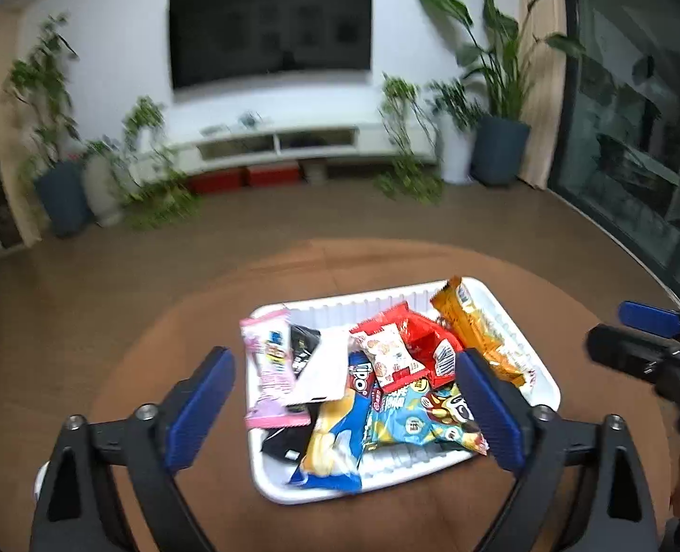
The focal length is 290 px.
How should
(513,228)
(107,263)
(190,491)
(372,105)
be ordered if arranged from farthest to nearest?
(372,105), (513,228), (107,263), (190,491)

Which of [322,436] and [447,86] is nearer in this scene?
[322,436]

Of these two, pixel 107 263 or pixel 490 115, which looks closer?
pixel 107 263

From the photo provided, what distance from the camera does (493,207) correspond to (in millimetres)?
1605

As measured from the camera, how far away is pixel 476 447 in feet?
0.554

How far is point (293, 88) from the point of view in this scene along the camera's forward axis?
155.6cm

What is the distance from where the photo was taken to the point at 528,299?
0.331 meters

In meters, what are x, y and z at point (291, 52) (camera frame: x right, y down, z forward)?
(-0.301, -1.344, 1.387)

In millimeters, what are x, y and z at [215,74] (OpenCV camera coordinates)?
(-760, -1213, 1359)

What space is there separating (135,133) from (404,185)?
1.664 meters

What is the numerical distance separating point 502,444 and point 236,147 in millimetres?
1898

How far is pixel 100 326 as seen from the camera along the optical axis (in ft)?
2.782

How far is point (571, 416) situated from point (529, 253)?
1.279m

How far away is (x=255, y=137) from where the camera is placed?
161.3 centimetres

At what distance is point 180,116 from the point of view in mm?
1465

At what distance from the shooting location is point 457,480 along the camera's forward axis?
175 mm

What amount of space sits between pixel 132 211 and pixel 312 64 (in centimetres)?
144.8

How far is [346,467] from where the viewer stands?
0.163 metres

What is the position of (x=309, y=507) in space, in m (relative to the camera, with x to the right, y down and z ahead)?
(-0.023, 0.169, 0.165)

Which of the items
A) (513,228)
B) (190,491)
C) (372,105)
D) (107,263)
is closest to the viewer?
(190,491)

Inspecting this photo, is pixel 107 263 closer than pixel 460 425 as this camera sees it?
No

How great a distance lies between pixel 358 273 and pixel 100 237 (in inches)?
69.93

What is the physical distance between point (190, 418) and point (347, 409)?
0.457ft
